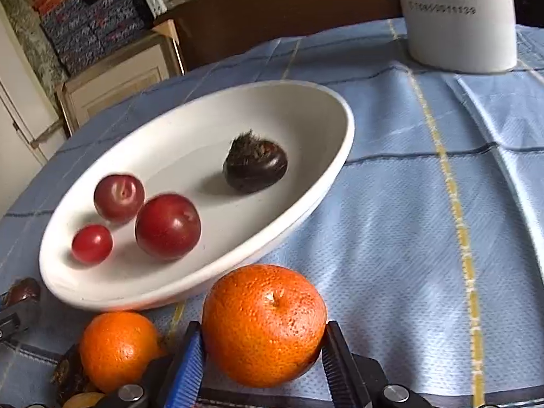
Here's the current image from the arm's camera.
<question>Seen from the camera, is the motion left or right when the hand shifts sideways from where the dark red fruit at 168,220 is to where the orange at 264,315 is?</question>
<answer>right</answer>
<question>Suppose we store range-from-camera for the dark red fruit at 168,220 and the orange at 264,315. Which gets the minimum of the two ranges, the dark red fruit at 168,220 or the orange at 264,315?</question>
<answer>the orange</answer>
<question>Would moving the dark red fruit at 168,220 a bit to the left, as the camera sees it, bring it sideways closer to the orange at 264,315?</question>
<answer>no</answer>
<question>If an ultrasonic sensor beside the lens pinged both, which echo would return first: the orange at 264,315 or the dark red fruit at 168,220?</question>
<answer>the orange</answer>
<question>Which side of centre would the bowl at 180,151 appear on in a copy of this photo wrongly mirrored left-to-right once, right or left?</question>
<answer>right</answer>
